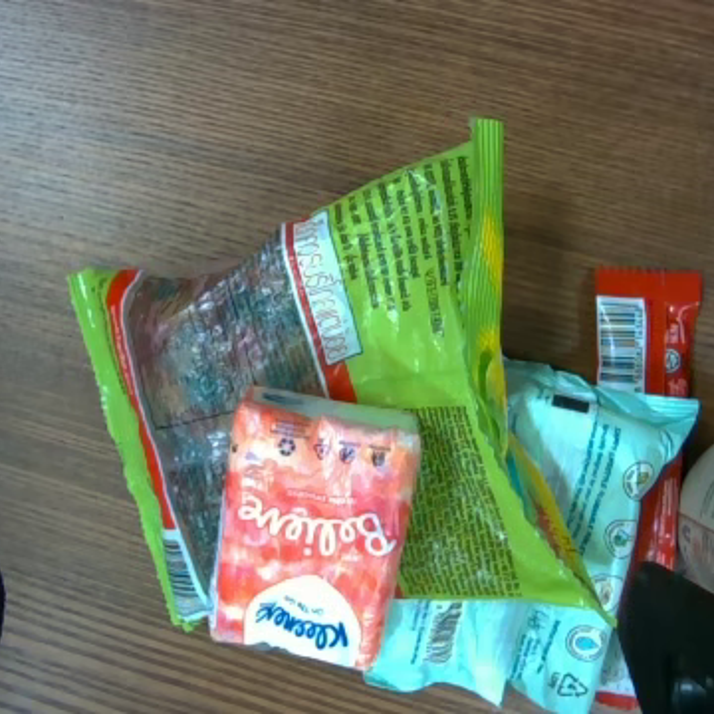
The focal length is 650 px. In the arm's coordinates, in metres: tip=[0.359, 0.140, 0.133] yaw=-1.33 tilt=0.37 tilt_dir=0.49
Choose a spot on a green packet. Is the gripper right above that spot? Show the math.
Green packet: pixel (354, 316)
Spot straight below the gripper: (340, 462)
Error right in the picture ≈ 0.003 m
Error up in the picture ≈ 0.040 m
Picture right, in the arm's axes = (cos(yaw), sin(yaw)) = (cos(-1.33), sin(-1.33)) = (0.238, -0.971)
Picture up, in the arm's axes = (-sin(yaw), cos(yaw)) = (0.971, 0.238)
Move = error right × picture right + error up × picture up = 0.003 × (0.238, -0.971) + 0.040 × (0.971, 0.238) = (0.040, 0.007) m
New position = tip + move = (0.359, 0.140) + (0.040, 0.007) = (0.399, 0.147) m
Length of the move = √(0.040² + 0.007²) = 0.041 m
Lined up (within 0.02 m)? 0.041 ≥ 0.02, so no
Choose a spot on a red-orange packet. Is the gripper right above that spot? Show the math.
Red-orange packet: pixel (645, 298)
Spot straight below the gripper: (340, 462)
Error right in the picture ≈ 0.100 m
Error up in the picture ≈ 0.046 m
Picture right, in the arm's axes = (cos(yaw), sin(yaw)) = (cos(-1.33), sin(-1.33)) = (0.238, -0.971)
Picture up, in the arm's axes = (-sin(yaw), cos(yaw)) = (0.971, 0.238)
Move = error right × picture right + error up × picture up = 0.100 × (0.238, -0.971) + 0.046 × (0.971, 0.238) = (0.068, -0.086) m
New position = tip + move = (0.359, 0.140) + (0.068, -0.086) = (0.427, 0.054) m
Length of the move = √(0.068² + (-0.086)²) = 0.110 m
Lined up (within 0.02 m)? 0.110 ≥ 0.02, so no
